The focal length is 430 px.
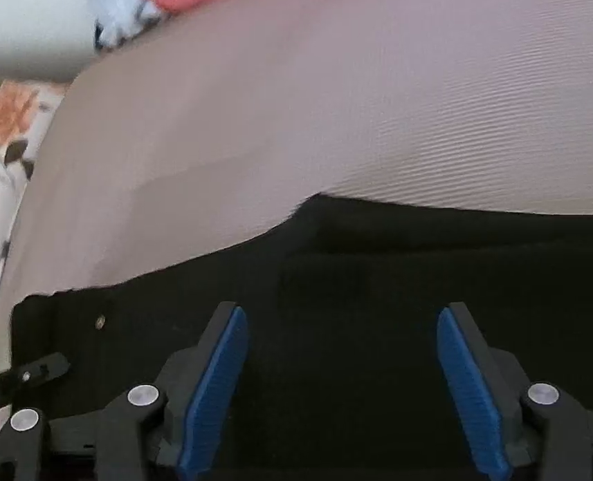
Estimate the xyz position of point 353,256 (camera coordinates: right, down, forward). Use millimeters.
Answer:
(29, 8, 214)

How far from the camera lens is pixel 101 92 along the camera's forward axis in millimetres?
523

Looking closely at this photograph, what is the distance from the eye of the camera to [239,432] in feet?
0.673

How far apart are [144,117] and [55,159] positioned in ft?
0.639

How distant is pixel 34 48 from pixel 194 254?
68.9cm

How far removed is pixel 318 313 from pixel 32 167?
55.6 cm

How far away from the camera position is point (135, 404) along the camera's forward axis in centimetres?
7.9

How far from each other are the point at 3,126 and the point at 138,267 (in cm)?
45.9

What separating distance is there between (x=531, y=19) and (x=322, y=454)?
0.300 m

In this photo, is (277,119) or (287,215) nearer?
(287,215)

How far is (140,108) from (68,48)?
405mm

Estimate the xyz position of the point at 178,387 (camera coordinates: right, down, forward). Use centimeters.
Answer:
(-2.6, 3.2, 8.6)

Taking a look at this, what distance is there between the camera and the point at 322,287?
0.706 ft

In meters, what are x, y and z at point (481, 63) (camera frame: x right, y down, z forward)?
(0.120, -0.115, 0.243)

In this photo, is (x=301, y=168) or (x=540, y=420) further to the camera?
(x=301, y=168)

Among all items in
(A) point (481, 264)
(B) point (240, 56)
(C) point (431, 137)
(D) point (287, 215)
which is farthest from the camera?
(B) point (240, 56)

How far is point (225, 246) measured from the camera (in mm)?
294

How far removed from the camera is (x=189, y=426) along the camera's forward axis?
7.6 cm

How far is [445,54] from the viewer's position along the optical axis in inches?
10.24

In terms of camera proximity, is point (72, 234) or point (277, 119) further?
point (72, 234)

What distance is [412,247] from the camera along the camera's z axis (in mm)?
206

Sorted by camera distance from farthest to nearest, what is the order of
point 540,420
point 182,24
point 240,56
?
1. point 182,24
2. point 240,56
3. point 540,420

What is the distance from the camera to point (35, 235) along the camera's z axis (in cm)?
46.8
